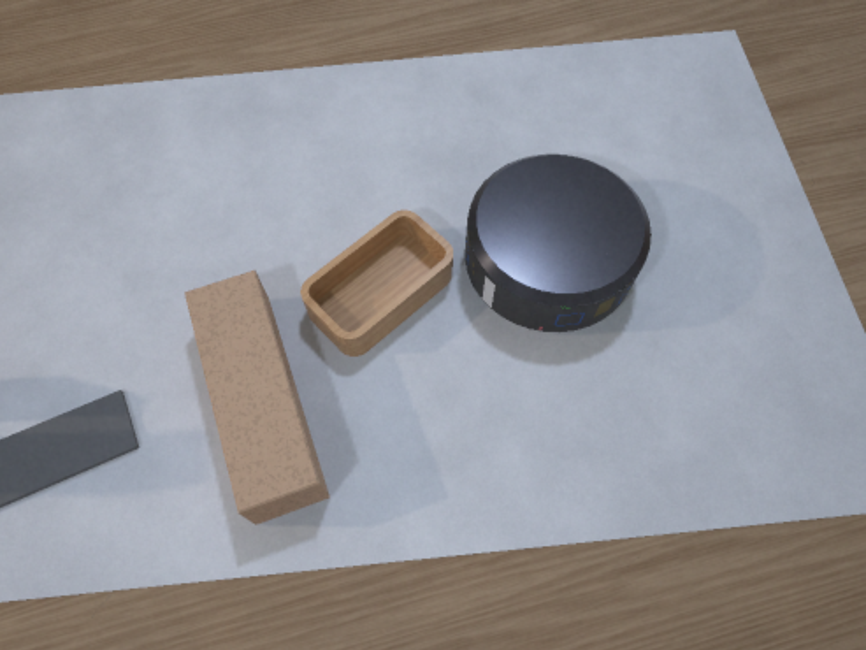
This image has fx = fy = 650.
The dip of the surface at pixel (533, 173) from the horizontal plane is 0°.
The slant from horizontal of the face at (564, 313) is 89°.
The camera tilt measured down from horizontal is 64°.
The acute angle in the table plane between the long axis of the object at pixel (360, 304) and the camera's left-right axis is 43°.
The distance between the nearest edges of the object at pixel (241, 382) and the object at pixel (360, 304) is 16 mm.
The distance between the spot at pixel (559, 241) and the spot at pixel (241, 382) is 154 mm.
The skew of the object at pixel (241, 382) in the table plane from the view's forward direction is 21°.
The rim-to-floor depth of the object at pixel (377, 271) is 17 mm.
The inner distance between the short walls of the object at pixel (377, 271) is 64 mm.
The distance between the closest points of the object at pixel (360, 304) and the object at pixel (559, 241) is 7 mm.
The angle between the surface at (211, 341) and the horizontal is 0°.
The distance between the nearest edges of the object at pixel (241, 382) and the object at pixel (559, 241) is 97 mm.
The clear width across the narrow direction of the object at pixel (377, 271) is 33 mm.
